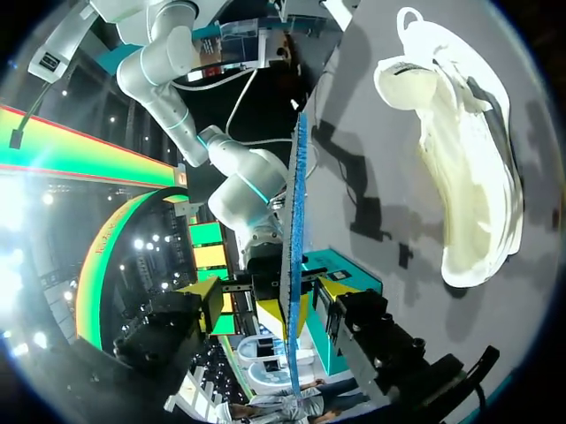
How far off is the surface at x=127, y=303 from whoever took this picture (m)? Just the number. 3.27
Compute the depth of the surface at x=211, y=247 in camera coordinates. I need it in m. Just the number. 6.91
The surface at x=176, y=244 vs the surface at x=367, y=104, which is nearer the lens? surface at x=367, y=104
